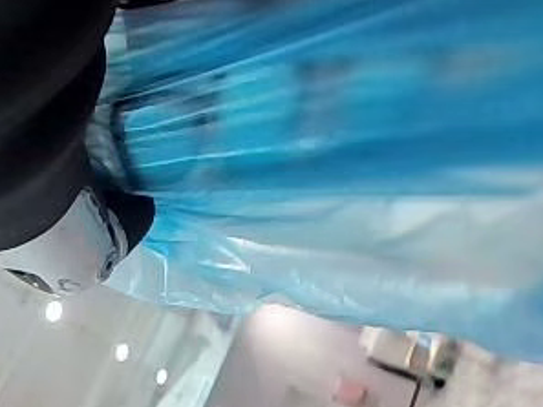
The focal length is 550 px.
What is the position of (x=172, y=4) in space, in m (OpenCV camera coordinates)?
(-0.018, -0.037, 0.101)

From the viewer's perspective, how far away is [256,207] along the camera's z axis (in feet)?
0.40

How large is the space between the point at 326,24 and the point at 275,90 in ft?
0.05

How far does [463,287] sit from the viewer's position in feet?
0.43

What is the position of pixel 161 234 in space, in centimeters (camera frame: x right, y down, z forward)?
(-2.6, 0.7, 12.8)

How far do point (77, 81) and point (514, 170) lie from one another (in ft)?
0.26

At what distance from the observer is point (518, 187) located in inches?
4.55

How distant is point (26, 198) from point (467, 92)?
7.5 cm

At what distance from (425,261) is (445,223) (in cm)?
1.1

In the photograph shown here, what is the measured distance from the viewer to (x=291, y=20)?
98mm

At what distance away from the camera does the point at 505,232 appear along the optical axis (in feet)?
0.40

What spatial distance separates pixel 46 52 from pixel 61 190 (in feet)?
0.11

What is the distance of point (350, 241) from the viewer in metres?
0.13

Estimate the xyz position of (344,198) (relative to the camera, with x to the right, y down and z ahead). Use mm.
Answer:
(15, -1, 121)

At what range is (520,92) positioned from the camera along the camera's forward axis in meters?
0.10

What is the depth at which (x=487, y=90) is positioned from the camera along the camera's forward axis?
10.0cm

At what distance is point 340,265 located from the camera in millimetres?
134
